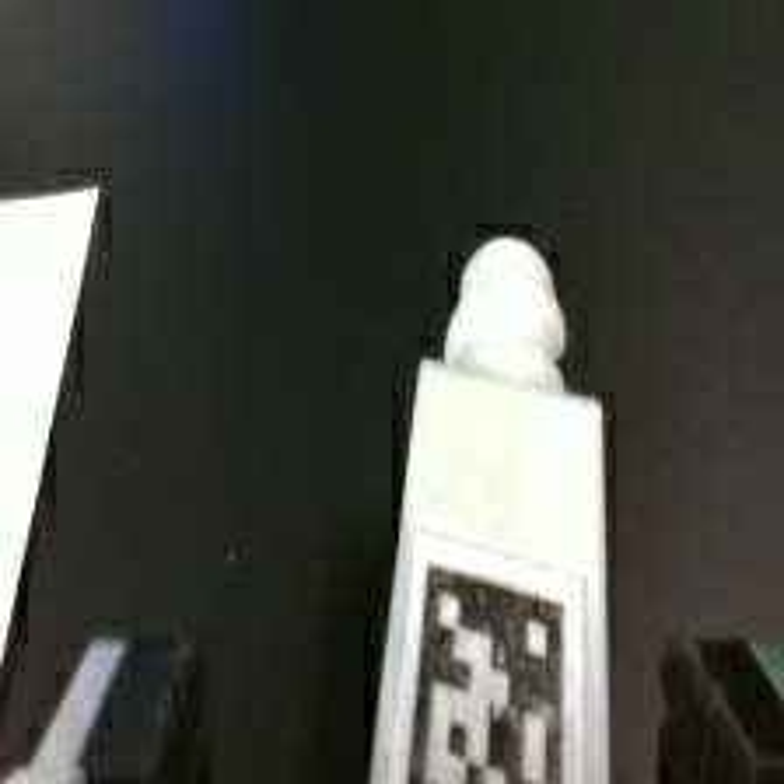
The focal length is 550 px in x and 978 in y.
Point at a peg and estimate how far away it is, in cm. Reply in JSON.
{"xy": [512, 309], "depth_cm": 10.6}
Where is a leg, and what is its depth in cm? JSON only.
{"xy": [502, 526], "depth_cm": 8.5}
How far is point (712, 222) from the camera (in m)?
0.153
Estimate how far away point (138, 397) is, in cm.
13.4
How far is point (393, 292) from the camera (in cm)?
14.5
